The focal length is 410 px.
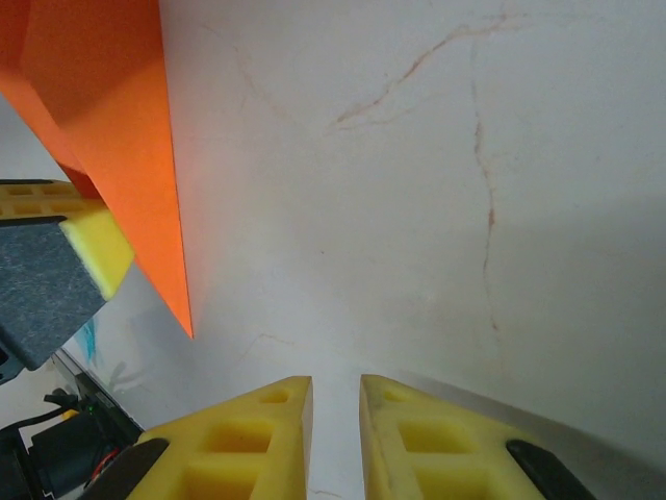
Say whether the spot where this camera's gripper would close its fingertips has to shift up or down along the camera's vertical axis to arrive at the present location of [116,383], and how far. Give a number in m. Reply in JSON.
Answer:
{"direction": "down", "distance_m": 0.090}

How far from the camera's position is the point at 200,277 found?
181 mm

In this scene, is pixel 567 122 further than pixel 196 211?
No

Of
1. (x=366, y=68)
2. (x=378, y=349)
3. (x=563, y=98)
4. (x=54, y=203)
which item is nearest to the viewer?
(x=563, y=98)

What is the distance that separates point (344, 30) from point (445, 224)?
4.9 centimetres

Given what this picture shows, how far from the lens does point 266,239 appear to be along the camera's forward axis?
13.6 cm

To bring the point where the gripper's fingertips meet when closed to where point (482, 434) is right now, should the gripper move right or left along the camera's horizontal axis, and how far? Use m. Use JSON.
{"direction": "right", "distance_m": 0.023}

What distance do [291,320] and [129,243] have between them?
75 millimetres

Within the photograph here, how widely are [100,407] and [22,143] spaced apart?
266 millimetres

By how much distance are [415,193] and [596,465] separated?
6.5 cm

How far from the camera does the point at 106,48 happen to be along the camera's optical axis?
0.135 m

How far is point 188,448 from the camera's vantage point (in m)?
0.062

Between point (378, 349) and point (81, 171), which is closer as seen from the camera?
point (378, 349)

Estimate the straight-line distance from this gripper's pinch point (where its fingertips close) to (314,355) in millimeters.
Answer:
43

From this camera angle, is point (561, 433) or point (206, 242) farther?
point (206, 242)

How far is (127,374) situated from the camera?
33.0cm

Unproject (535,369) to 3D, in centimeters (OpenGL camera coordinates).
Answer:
(4.2, -2.4, -8.3)

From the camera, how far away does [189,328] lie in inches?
8.02

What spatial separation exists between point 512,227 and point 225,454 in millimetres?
64

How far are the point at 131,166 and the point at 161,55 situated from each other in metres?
0.042

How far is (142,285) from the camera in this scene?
24.3 centimetres

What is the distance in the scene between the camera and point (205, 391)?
0.710 feet

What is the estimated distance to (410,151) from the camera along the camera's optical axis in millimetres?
89

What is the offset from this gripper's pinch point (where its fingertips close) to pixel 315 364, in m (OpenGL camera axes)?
(-0.006, -0.004, -0.043)

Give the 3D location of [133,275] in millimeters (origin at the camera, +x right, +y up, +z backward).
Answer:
(-121, -16, -249)

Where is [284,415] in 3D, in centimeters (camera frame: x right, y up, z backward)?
(-0.8, -2.9, -7.2)

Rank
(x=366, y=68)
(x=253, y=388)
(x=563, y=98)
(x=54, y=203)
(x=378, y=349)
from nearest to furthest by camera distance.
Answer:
(x=563, y=98) < (x=366, y=68) < (x=378, y=349) < (x=54, y=203) < (x=253, y=388)
